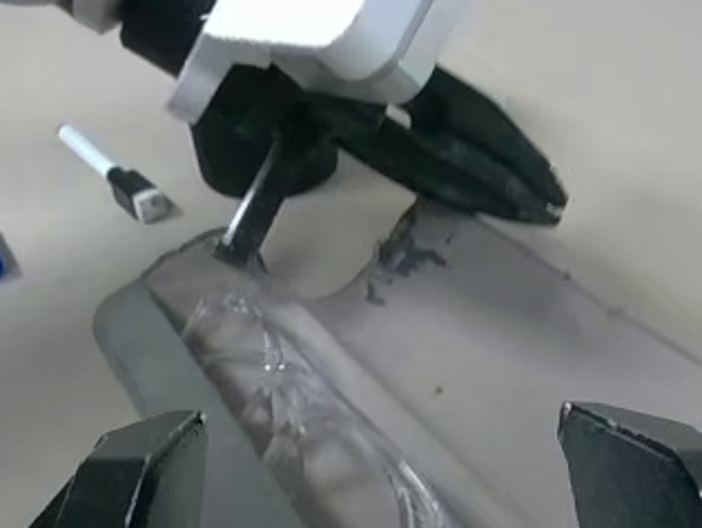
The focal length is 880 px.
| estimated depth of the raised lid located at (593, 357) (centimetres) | 21.4 |
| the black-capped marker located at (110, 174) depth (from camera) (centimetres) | 34.5 |
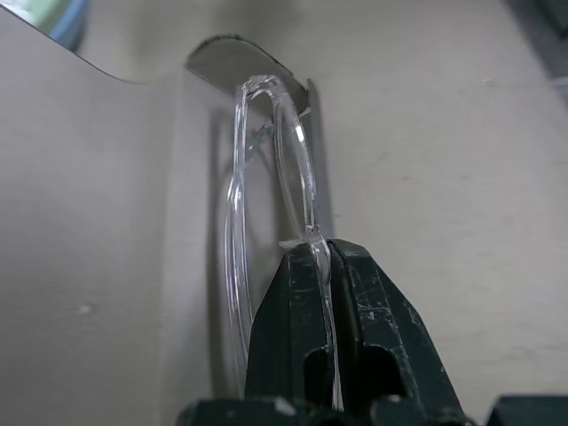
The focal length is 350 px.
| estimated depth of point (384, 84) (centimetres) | 18.1 |
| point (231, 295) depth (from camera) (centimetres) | 10.4 |
